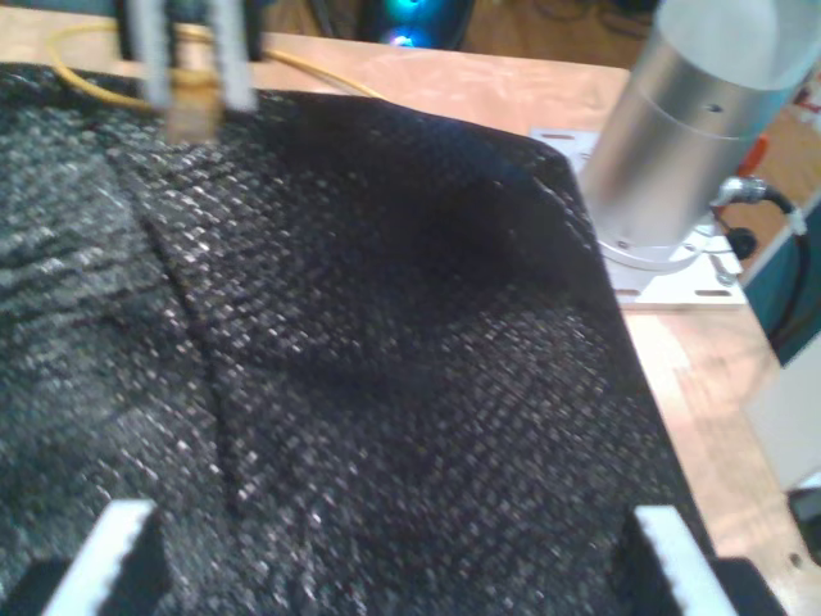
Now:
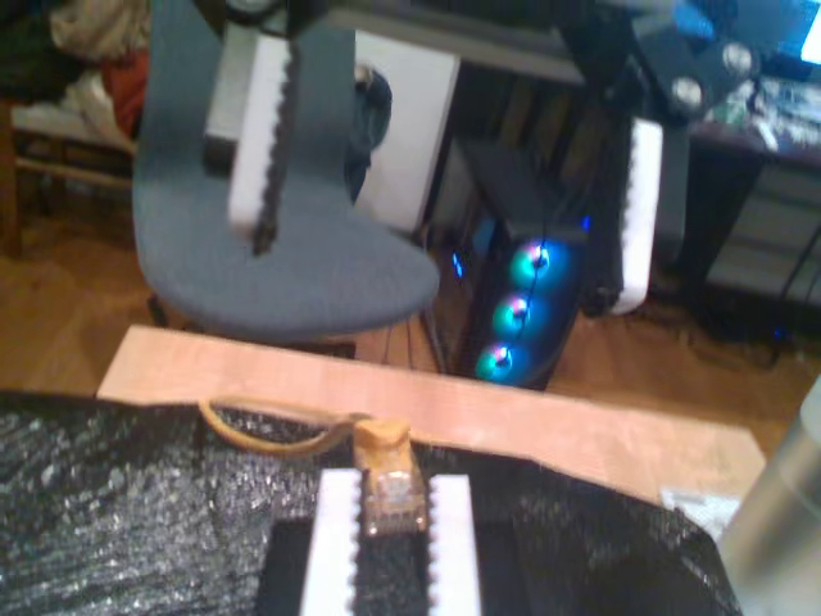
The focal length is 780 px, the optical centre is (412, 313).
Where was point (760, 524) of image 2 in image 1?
[617, 143]
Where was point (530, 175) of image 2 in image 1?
out of view
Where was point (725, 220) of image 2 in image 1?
out of view
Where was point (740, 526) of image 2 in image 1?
[602, 150]
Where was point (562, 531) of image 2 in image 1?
[411, 165]
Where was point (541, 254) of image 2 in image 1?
out of view
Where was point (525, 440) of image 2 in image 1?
[390, 94]
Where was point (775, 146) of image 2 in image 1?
out of view
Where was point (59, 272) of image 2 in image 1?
out of view
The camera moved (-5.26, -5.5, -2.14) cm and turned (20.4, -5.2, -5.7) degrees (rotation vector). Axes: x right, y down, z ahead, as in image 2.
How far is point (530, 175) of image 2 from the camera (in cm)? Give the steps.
Match in image 1: out of view, so can't triangulate
Depth by eye ≈ 208.1 cm
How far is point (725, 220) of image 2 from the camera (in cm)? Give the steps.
Match in image 1: out of view, so can't triangulate
Depth by eye ≈ 236.1 cm
